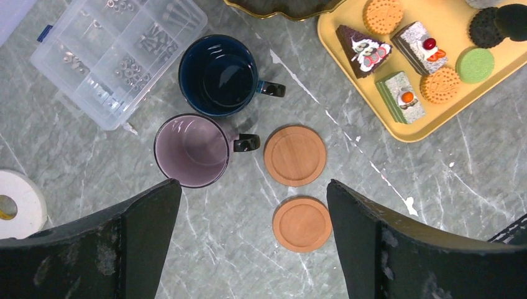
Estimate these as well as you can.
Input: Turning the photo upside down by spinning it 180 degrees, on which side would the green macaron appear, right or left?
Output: Left
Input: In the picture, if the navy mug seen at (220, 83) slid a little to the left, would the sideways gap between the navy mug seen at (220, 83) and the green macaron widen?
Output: Yes
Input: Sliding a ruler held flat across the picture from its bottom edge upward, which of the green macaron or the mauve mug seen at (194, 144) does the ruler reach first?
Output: The mauve mug
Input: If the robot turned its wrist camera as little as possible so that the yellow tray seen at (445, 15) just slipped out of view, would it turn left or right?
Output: Left
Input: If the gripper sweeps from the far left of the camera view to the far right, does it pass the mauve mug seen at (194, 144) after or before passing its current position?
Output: Before
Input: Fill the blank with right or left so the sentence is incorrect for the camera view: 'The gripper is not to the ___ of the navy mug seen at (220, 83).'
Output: Right
